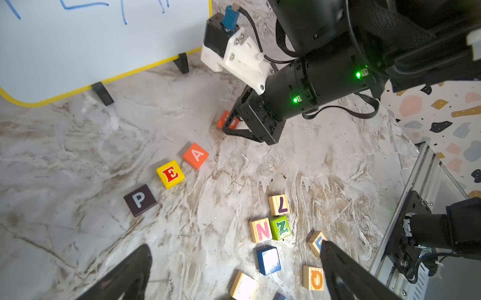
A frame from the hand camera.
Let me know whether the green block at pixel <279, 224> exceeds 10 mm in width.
Yes.
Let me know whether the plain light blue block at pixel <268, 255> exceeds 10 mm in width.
Yes.
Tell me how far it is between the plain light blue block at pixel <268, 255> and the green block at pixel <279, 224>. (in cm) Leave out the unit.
4.6
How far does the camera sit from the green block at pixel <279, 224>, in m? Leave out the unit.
0.270
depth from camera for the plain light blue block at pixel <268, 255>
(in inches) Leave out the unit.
10.1
